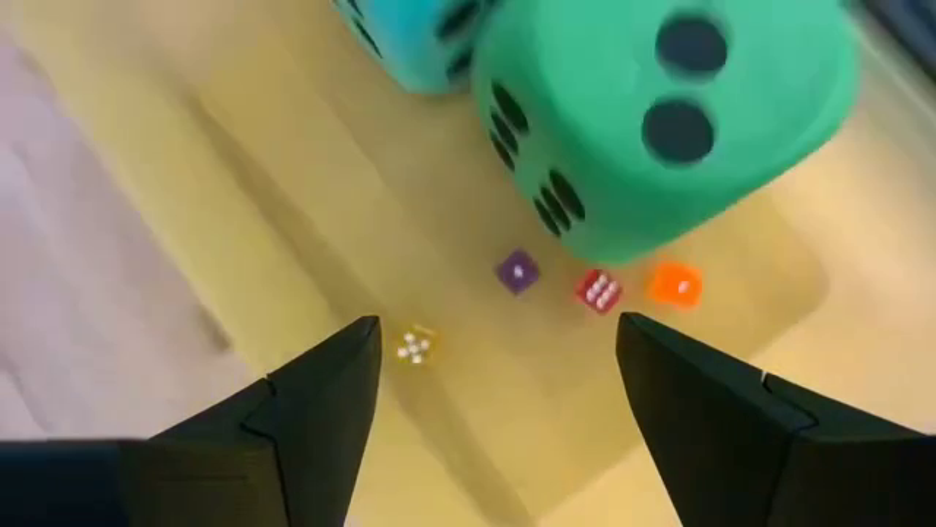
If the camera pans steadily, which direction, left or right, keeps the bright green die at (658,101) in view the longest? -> right
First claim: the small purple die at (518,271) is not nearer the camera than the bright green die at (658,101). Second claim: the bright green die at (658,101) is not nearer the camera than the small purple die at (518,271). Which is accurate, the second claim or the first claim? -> the first claim
